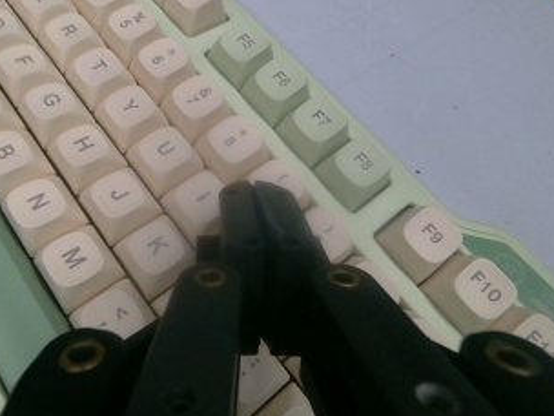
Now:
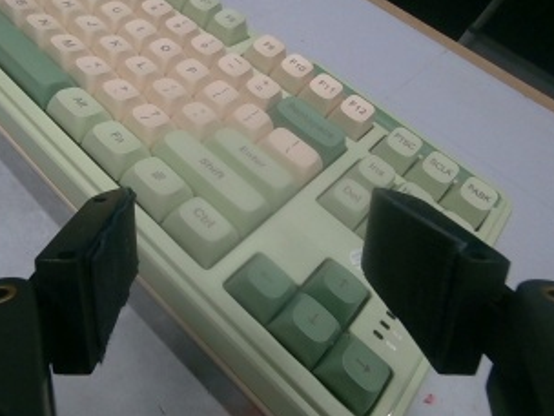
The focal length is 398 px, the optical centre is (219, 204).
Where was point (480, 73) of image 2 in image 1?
out of view
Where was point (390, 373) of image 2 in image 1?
out of view
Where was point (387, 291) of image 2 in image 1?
on the gripper
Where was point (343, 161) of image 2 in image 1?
out of view
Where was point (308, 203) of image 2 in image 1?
out of view
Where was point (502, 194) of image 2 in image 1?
out of view
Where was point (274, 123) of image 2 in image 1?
out of view
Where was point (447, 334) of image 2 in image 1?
on the gripper
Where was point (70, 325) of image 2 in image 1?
on the gripper
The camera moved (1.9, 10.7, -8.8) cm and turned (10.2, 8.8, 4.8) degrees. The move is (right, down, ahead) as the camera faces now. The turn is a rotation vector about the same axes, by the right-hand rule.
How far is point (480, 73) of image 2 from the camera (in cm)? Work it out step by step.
Match in image 1: out of view, so can't triangulate
Depth by eye ≈ 35.6 cm
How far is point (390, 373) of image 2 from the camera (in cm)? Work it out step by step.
Match in image 1: out of view, so can't triangulate
Depth by eye ≈ 12.5 cm
